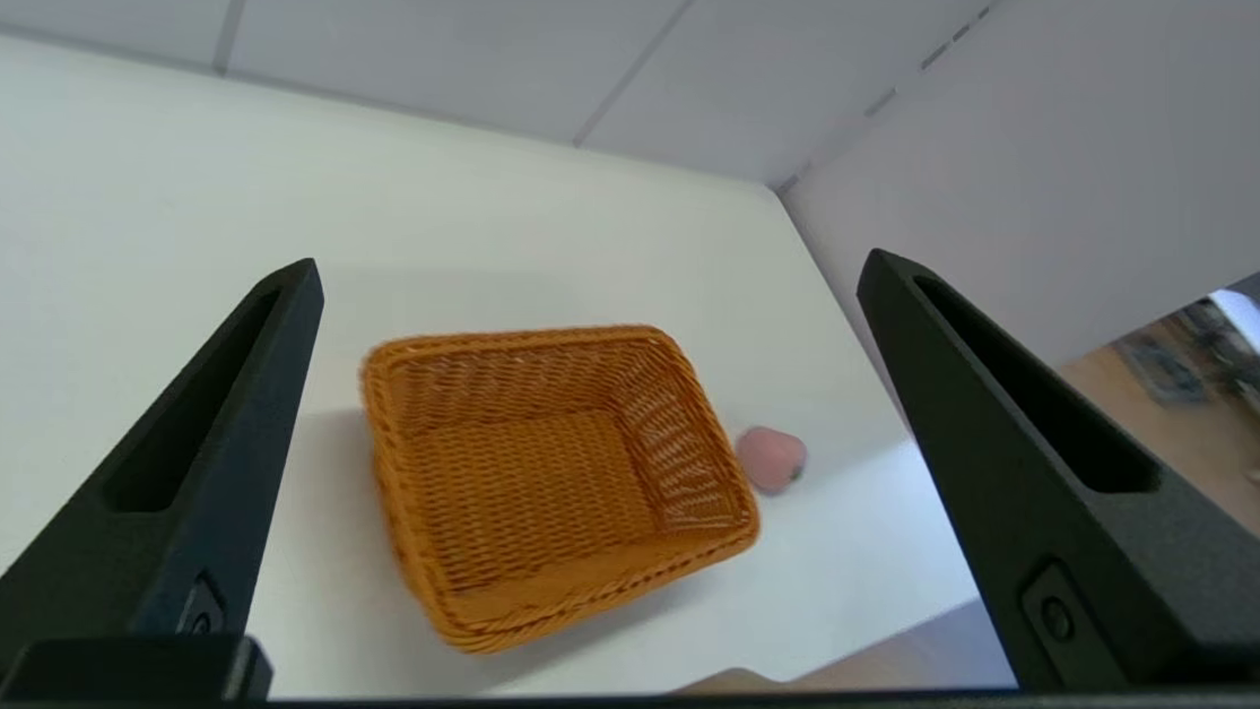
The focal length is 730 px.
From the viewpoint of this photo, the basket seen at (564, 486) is 56cm away.
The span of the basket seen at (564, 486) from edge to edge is 19cm.
